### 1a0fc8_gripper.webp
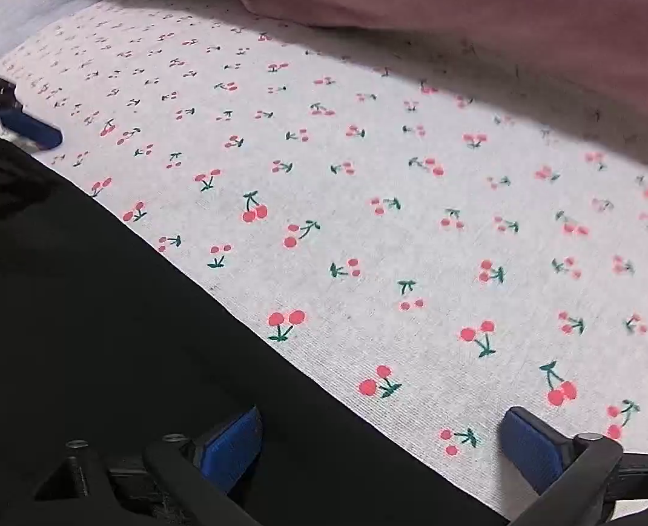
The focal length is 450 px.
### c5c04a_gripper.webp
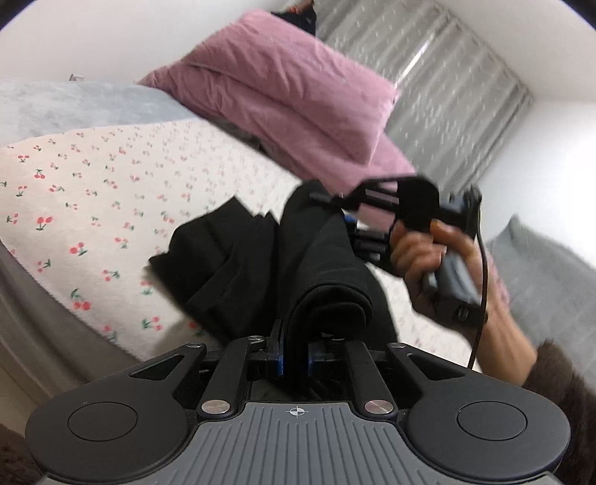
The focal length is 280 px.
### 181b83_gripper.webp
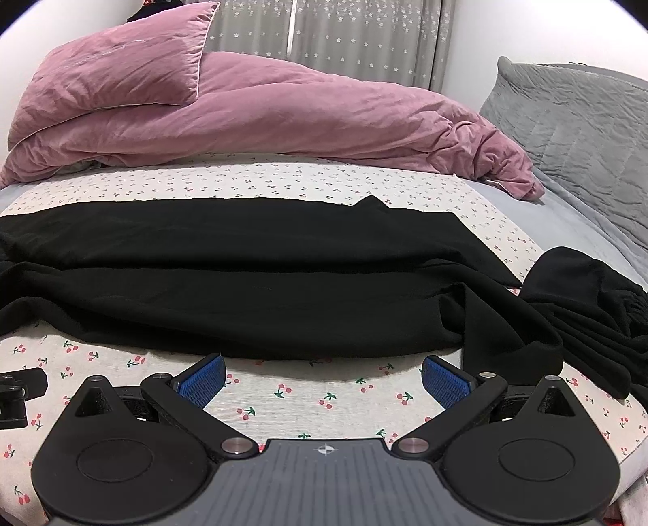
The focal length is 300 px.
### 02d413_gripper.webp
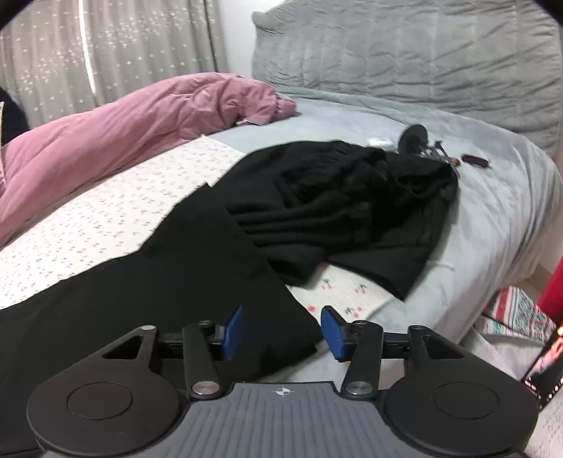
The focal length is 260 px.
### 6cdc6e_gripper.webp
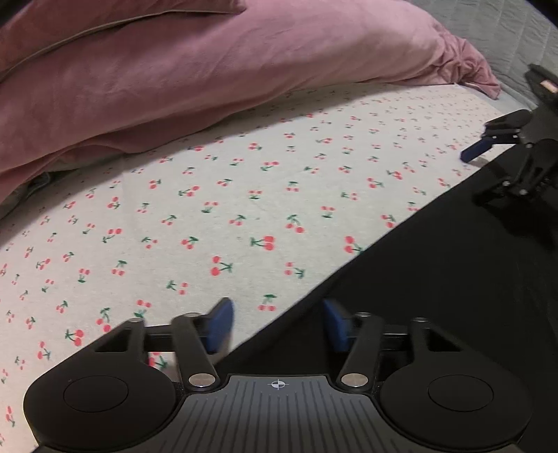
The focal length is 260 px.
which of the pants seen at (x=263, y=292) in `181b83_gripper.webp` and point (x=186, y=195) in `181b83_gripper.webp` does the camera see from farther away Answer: The farther one is point (x=186, y=195) in `181b83_gripper.webp`.
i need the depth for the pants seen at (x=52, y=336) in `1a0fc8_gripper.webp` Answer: Approximately 15.3 cm.
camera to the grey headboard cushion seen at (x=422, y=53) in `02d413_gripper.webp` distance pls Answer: It's about 54.1 cm away.
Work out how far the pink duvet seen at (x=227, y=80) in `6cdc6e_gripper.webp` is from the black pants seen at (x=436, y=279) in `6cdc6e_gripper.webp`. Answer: Around 26.9 cm.
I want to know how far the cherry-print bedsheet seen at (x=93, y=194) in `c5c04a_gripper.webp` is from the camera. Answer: The cherry-print bedsheet seen at (x=93, y=194) in `c5c04a_gripper.webp` sits about 21.1 cm away.
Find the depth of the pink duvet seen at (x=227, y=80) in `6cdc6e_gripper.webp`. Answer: Roughly 23.5 cm from the viewpoint.
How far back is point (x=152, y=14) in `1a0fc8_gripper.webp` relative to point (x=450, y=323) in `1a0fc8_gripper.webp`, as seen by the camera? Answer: By about 24.5 cm.
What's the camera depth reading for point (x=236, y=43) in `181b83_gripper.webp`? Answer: Roughly 156.5 cm.
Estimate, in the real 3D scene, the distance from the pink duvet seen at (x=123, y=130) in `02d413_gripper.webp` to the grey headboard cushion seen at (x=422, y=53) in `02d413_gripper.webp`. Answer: I'd say 93.1 cm.
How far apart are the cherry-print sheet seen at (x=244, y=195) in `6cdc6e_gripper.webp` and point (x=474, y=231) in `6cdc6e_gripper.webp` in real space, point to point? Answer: That's roughly 20.8 cm.
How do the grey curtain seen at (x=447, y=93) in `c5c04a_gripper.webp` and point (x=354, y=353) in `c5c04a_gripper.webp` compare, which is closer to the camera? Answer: The closer one is point (x=354, y=353) in `c5c04a_gripper.webp`.
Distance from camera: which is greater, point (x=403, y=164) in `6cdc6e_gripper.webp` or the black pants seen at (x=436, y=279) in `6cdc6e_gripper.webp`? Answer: That's point (x=403, y=164) in `6cdc6e_gripper.webp`.
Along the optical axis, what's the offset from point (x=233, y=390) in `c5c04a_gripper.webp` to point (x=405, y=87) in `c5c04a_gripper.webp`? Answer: Something like 205.0 cm.
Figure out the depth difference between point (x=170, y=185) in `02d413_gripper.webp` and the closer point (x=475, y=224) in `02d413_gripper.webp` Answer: Approximately 24.1 cm.
